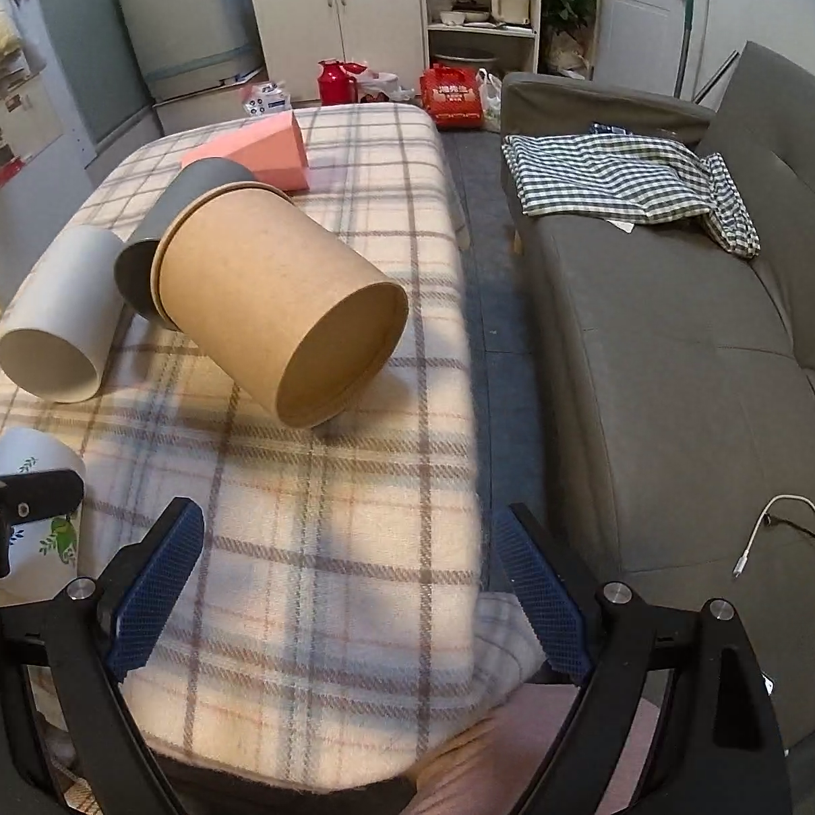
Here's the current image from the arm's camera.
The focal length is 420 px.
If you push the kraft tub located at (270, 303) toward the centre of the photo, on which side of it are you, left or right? Left
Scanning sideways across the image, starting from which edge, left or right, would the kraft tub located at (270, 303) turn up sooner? Left
